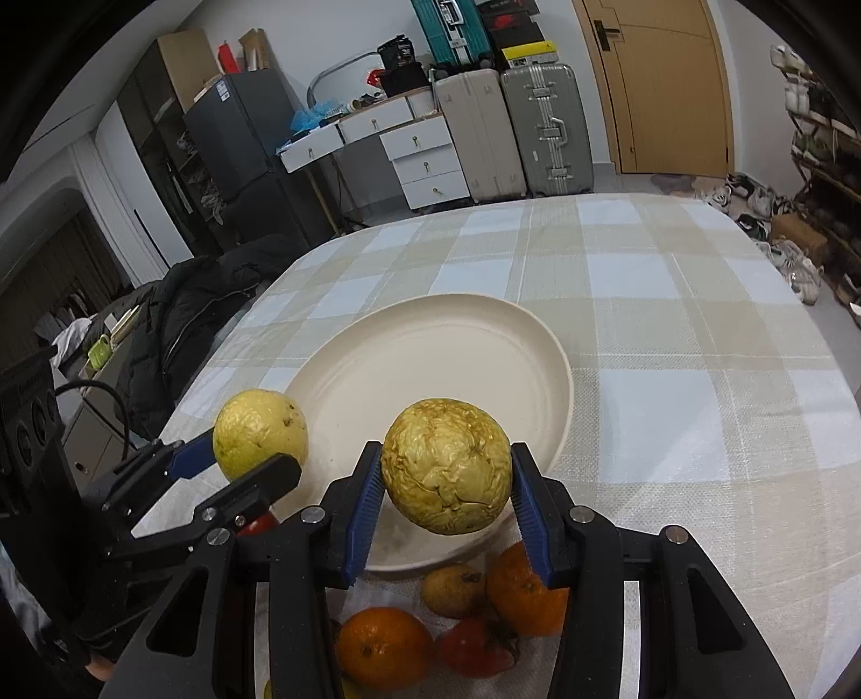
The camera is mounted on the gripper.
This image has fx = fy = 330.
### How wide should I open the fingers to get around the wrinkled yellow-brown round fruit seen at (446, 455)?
4.3 cm

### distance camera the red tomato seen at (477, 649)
9.2 cm

